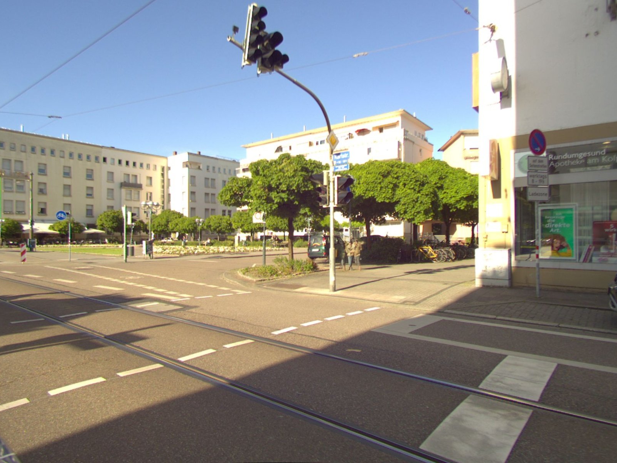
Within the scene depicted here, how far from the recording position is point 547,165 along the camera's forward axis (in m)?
9.06

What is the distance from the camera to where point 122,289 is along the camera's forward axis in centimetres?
1038

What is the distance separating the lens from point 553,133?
383 inches

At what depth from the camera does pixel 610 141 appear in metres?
10.1

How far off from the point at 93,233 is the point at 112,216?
4969 millimetres

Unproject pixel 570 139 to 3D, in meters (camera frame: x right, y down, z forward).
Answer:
(6.41, -2.20, 9.93)

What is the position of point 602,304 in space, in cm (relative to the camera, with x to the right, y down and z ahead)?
(575, 139, 801)

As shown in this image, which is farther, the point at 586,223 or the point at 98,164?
the point at 98,164

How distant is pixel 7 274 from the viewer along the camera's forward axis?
1499 cm

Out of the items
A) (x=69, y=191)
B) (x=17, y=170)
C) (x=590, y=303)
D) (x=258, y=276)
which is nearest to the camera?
(x=590, y=303)

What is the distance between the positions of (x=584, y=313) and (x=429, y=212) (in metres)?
12.3

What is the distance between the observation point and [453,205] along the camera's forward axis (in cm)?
2573

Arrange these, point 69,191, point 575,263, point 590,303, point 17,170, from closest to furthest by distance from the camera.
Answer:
1. point 590,303
2. point 575,263
3. point 17,170
4. point 69,191

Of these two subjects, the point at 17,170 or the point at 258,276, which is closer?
the point at 258,276

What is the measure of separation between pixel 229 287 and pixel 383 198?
412 inches

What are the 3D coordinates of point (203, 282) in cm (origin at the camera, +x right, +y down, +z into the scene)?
(-364, 170, 1304)

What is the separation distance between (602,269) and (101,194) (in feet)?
254

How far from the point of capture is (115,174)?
73.2 m

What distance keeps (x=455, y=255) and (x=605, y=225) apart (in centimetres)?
1178

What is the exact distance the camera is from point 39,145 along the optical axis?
62.7 metres

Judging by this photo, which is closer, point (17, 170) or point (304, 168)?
point (304, 168)

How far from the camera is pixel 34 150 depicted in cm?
6574

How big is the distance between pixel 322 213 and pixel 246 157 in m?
58.4
